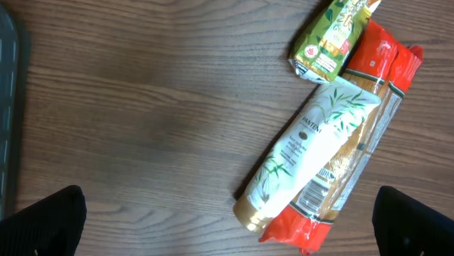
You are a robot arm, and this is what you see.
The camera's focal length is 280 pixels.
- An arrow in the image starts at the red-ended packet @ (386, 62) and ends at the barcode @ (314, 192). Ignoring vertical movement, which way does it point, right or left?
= left
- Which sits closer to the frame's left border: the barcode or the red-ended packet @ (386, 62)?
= the barcode
